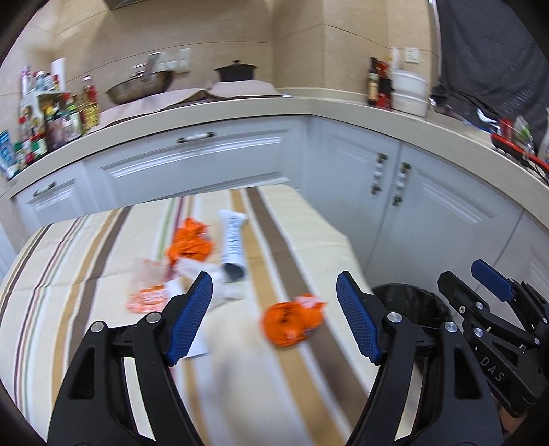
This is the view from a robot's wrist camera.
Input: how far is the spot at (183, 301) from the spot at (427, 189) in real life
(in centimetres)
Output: 51.2 centimetres
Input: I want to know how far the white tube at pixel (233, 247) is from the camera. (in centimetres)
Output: Roughly 24.4 centimetres.
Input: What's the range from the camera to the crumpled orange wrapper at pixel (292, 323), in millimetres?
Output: Depth: 165 millimetres.
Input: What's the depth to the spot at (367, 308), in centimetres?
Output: Around 8.1 centimetres.
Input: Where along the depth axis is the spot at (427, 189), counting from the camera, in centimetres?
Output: Estimated at 39.5 centimetres.
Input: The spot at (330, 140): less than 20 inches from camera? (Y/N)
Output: N
